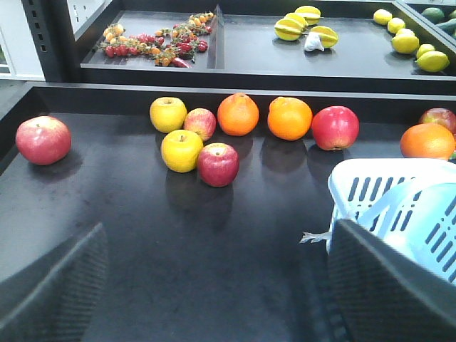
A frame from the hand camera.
> If the bright apple seen at <43, 137> is the target, which direction of camera turn would worsen the aim, left or right?
Right
> Which way does the darker apple seen at <335, 126> travel if it's shoved outward, away from the photo's middle, right or left?
Right
> If someone at the camera is told to take the rightmost of the two, which do they pick, the darker apple seen at <335, 126> or the bright apple seen at <43, 137>?
The darker apple
